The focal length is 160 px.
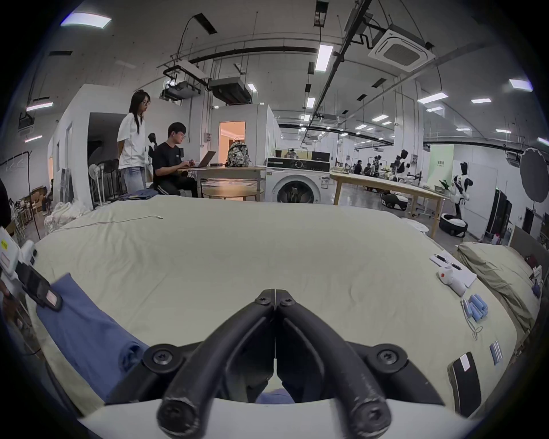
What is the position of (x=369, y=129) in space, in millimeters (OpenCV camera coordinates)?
(4910, -4674, 6622)

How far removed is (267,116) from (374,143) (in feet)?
17.680

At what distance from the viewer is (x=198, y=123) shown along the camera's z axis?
501.5 cm

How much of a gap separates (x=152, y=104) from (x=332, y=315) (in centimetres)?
634.8

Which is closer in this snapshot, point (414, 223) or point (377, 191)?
point (414, 223)

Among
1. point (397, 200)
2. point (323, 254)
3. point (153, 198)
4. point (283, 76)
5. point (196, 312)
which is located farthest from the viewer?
point (283, 76)

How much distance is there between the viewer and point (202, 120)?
198.03 inches

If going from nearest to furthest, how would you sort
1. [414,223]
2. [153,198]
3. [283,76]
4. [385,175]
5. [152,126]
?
1. [153,198]
2. [414,223]
3. [152,126]
4. [385,175]
5. [283,76]

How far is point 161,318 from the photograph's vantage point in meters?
0.222

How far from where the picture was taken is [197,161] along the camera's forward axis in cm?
549.7

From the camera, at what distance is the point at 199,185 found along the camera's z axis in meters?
1.845

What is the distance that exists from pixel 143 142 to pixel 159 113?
14.289ft

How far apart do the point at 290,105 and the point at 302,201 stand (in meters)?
7.730

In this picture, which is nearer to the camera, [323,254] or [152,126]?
[323,254]

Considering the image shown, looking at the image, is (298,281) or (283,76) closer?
(298,281)

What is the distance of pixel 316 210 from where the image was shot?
883mm

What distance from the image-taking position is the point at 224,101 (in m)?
4.837

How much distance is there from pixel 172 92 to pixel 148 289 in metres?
6.495

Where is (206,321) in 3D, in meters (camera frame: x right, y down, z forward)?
(-0.123, 0.185, 0.242)

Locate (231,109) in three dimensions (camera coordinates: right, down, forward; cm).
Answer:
(-173.2, -445.7, 543.9)

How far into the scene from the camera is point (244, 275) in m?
0.369

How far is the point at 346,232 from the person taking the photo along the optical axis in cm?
62.7

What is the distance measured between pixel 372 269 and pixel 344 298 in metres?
0.160
